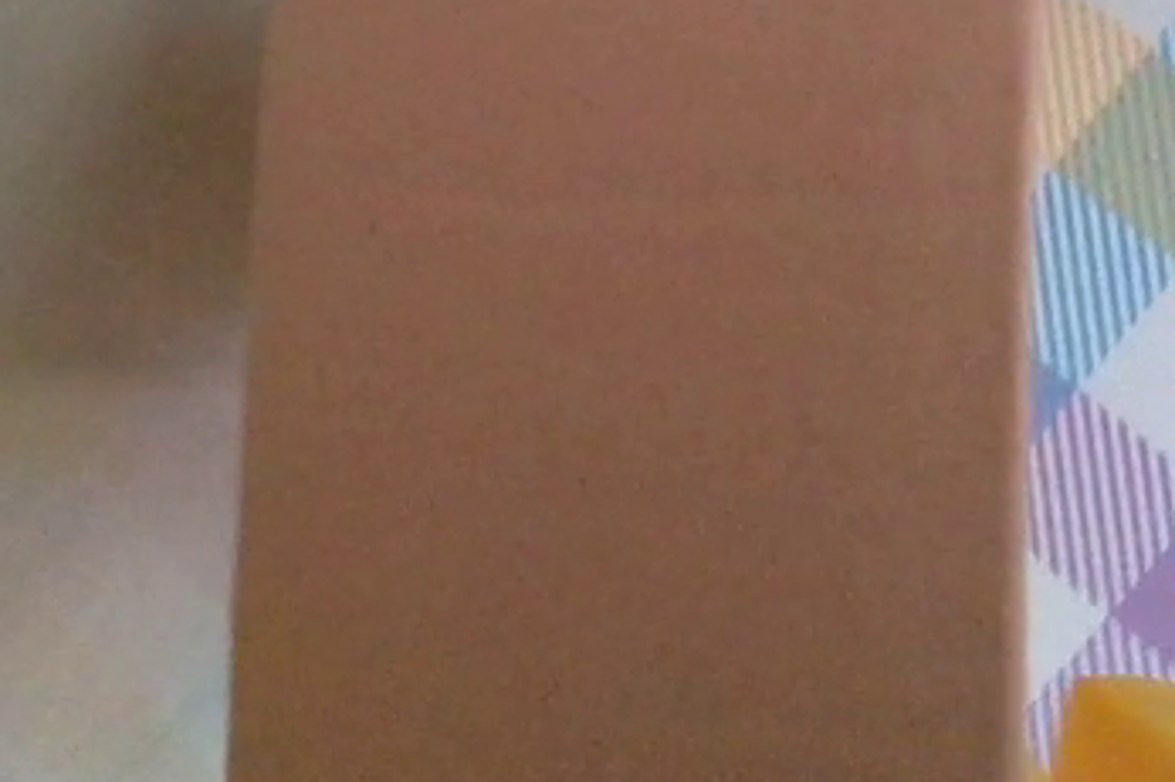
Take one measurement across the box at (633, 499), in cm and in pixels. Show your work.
Real size ≈ 4.3 cm
Edge pixels: (240, 494), (1022, 504)
Size in the image = sqrt((1022 - 240)^2 + (504 - 494)^2) = 782 px
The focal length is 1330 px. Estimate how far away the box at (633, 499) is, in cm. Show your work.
Distance from the camera = focal length * real size / size in the image = 1330 * 4.3 / 782 = 7.3 cm
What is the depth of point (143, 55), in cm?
8.4
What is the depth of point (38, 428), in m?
0.107
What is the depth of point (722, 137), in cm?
7.3
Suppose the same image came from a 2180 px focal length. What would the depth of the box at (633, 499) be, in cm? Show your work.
Distance from the camera = focal length * real size / size in the image = 2180 * 4.3 / 782 = 12.0 cm
